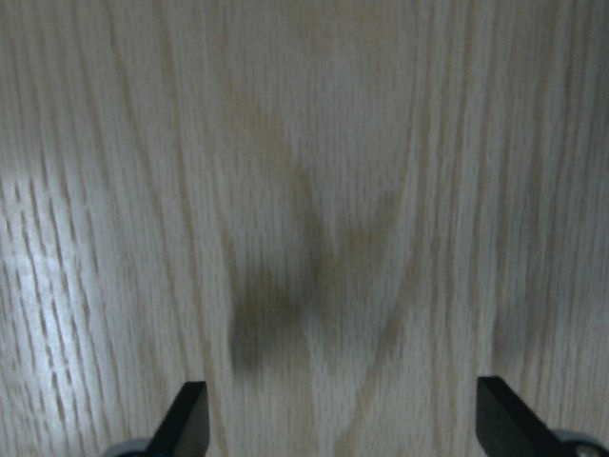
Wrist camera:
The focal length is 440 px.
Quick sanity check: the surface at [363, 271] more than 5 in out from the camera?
Yes.
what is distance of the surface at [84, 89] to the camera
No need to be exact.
0.15 m.
